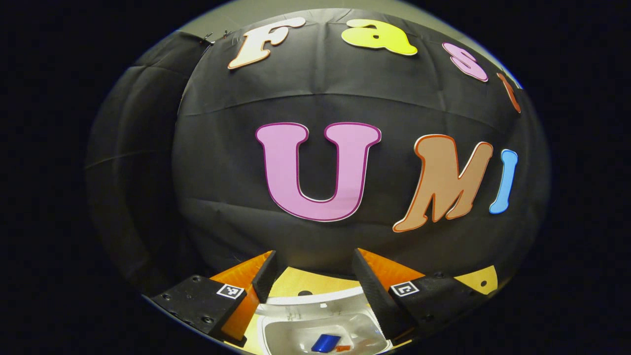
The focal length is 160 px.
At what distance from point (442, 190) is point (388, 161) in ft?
0.58

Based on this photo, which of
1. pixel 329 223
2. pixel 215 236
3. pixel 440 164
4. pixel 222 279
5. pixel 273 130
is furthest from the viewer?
pixel 215 236

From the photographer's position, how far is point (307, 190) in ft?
1.34

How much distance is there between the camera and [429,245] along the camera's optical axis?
14.47 inches

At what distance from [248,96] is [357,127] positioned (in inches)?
12.88

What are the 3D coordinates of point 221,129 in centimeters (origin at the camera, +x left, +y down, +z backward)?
(30.2, -18.1, -40.8)

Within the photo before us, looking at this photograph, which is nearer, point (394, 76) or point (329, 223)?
point (394, 76)

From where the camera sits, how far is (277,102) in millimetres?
355

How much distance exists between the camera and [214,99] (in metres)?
0.38

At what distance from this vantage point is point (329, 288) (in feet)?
1.55

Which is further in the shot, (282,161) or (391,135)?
(282,161)

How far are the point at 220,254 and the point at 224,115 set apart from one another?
66.9cm

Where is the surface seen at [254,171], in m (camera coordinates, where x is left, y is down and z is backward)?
(0.179, -0.026, -0.426)

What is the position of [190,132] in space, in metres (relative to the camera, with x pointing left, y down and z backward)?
(0.470, -0.200, -0.418)

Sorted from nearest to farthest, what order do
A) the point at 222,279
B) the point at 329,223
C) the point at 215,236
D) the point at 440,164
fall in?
the point at 222,279 < the point at 440,164 < the point at 329,223 < the point at 215,236

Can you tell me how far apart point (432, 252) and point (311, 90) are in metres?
0.68

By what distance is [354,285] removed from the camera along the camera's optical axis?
473mm

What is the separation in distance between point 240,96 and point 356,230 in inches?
22.28

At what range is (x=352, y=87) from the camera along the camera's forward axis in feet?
1.00

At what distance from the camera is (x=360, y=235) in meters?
0.41

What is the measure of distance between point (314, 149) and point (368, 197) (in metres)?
0.19

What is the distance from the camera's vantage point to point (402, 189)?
34.0cm
